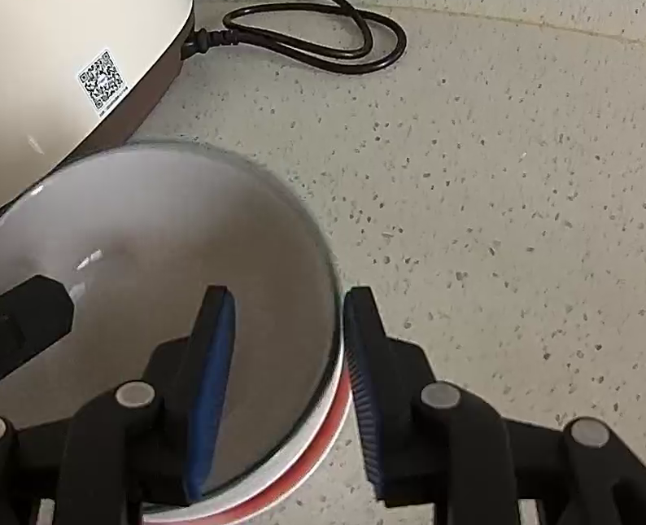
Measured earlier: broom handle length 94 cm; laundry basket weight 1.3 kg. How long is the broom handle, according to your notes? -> 94 cm
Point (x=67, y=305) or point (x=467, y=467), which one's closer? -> point (x=467, y=467)
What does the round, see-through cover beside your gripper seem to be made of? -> Clear glass
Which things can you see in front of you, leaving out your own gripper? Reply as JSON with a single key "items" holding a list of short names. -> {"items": ["glass lid", "round red and white object under the lid", "cream and brown appliance", "QR code sticker", "black cable", "speckled countertop"]}
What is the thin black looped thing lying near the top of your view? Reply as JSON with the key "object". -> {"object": "power cable"}
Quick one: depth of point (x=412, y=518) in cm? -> 16.9 centimetres
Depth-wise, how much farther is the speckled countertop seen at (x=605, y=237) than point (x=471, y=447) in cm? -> 14.9 centimetres
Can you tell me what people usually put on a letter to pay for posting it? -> A postage stamp
